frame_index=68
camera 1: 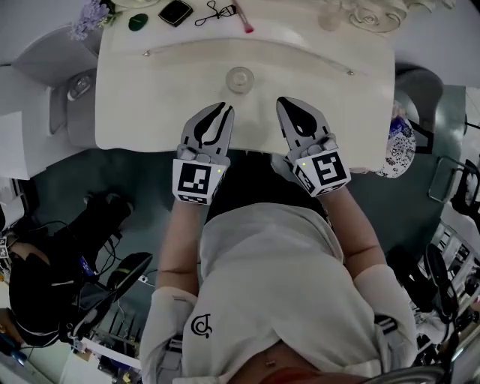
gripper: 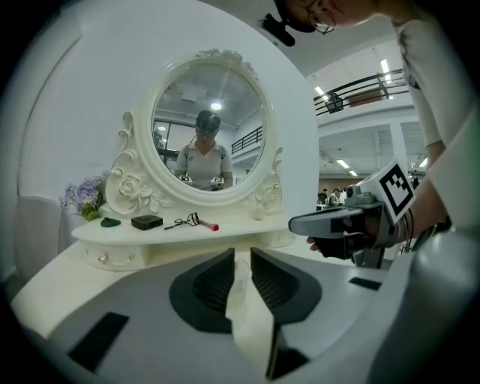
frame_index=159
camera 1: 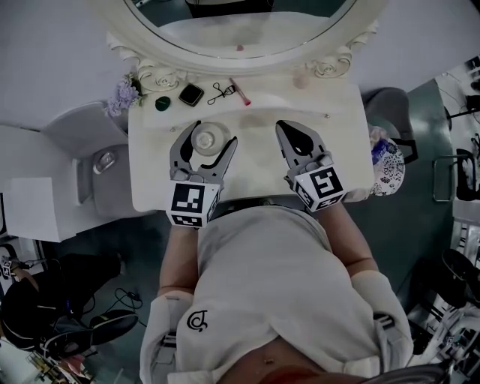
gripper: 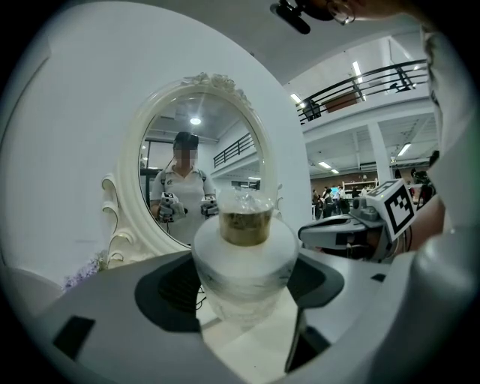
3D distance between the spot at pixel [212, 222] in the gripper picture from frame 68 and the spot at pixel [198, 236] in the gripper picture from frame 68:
4.0 in
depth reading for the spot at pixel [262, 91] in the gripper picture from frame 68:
16.8 in
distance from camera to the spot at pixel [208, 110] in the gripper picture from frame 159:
15.0 in
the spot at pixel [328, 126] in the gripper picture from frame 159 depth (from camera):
76.0 in
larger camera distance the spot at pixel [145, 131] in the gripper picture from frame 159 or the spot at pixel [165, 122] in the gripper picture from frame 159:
The spot at pixel [165, 122] in the gripper picture from frame 159
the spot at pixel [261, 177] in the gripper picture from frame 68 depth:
17.5 in
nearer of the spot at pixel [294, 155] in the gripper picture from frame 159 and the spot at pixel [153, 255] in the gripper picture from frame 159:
The spot at pixel [153, 255] in the gripper picture from frame 159
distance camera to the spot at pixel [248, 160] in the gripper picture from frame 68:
19.0 in
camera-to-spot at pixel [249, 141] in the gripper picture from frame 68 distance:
19.1 in
